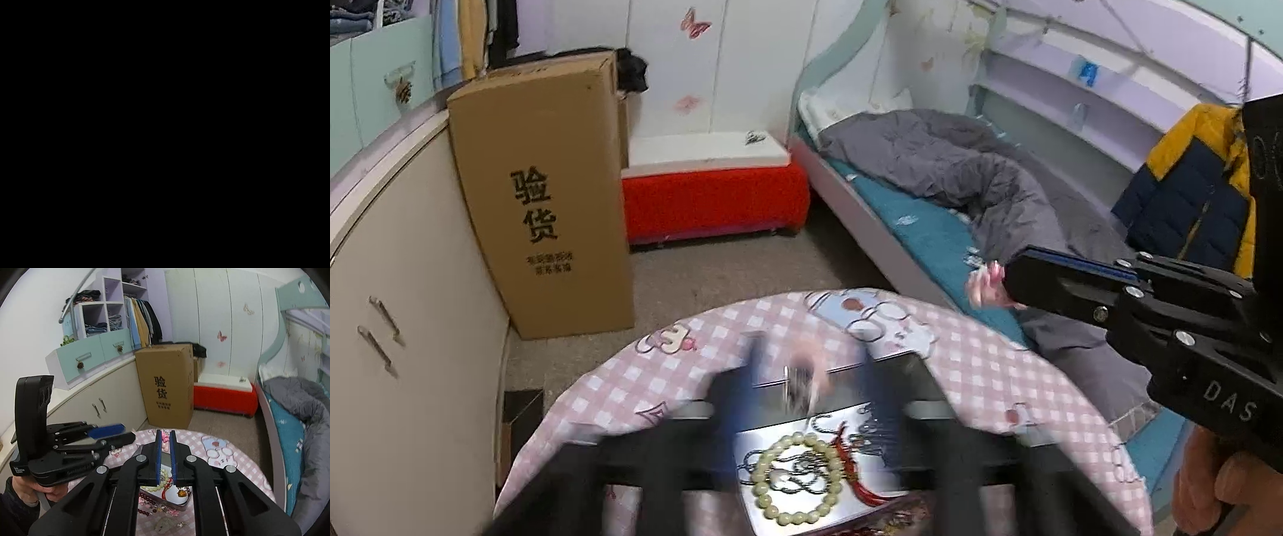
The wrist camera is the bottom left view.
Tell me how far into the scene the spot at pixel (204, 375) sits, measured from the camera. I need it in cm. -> 153.0 centimeters
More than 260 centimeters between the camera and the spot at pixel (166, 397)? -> nope
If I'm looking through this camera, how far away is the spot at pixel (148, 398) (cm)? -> 124.9 centimeters
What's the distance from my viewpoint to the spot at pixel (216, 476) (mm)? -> 65 millimeters
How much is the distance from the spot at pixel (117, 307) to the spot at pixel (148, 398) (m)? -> 0.981 meters
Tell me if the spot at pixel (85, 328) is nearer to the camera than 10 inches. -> nope
